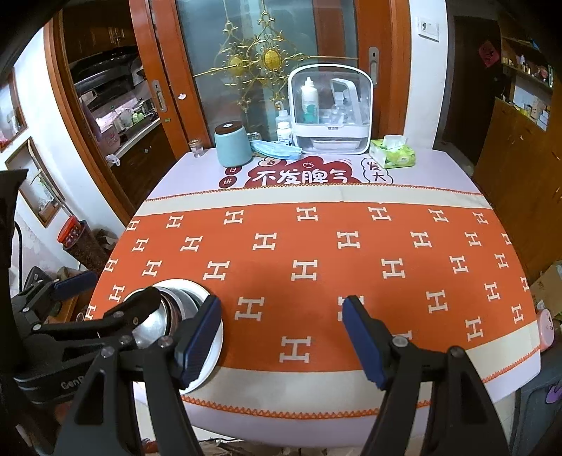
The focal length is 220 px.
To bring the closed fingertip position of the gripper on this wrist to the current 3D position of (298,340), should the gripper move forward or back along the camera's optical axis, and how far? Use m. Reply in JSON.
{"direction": "forward", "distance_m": 0.184}

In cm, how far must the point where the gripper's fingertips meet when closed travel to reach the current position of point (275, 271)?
27.2

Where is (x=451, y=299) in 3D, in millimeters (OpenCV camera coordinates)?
(327, 112, 308)

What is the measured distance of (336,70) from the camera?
0.48 m

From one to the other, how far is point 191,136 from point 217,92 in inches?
9.04

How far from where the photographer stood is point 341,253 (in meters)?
0.41

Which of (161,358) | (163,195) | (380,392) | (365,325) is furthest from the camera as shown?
(163,195)

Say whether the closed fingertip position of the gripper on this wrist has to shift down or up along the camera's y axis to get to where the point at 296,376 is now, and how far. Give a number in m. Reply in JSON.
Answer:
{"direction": "down", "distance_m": 0.166}

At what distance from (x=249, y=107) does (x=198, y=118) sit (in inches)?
8.18

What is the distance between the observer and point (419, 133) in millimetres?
651

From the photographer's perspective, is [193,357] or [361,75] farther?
[361,75]

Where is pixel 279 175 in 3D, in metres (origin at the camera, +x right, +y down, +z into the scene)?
(-0.007, -0.192, 0.606)

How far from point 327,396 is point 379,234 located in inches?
13.24

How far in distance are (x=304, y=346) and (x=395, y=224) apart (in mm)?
332

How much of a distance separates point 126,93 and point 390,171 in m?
2.50

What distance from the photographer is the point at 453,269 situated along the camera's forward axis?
0.35 m

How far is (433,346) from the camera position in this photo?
10.39 inches

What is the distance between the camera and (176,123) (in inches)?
29.65

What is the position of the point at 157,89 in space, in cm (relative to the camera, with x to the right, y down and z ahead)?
(-52.1, -63.9, 61.5)

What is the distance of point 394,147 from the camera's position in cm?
56.7

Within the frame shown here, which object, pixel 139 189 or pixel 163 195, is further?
pixel 139 189

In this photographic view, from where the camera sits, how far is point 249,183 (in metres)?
0.60

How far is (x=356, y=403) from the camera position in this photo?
0.765ft

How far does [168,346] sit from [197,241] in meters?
0.42

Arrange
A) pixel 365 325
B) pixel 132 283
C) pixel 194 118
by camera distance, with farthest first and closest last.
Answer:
pixel 194 118, pixel 132 283, pixel 365 325

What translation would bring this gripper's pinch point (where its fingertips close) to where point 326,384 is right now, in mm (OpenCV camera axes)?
(65, 176, 132)

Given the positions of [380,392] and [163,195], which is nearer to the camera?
[380,392]
